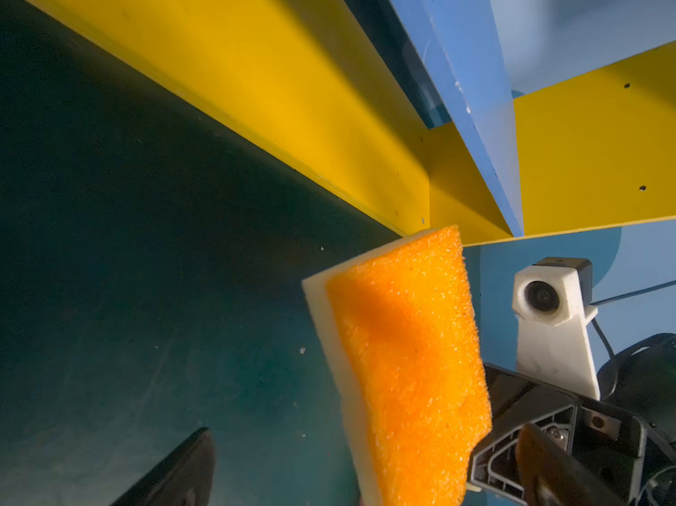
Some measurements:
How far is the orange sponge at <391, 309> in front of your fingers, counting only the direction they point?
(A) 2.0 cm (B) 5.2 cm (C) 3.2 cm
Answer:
C
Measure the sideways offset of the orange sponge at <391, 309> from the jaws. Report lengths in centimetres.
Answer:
right: 1.1 cm
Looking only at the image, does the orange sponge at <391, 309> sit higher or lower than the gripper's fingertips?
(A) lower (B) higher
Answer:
B
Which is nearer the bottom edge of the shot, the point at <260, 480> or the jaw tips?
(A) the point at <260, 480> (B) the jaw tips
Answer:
A
